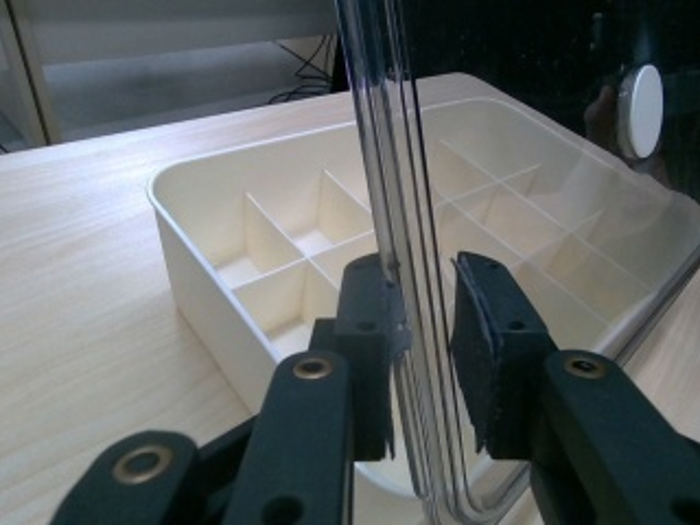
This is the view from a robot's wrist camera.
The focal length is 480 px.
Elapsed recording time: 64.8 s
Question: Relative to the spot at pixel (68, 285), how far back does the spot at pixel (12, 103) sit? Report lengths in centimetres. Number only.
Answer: 105.3

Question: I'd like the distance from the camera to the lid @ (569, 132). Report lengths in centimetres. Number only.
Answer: 18.7

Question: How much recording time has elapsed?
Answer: The elapsed recording time is 64.8 seconds.

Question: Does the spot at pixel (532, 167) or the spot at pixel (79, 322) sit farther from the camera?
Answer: spot at pixel (79, 322)

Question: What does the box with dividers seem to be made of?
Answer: It seems to be made of plastic.

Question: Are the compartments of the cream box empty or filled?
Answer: They look empty

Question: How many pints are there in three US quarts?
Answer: Six pints

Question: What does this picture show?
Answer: A black two-fingered gripper is at the edge of a clear lid, with a cream divided box on a light wood-look table behind it.

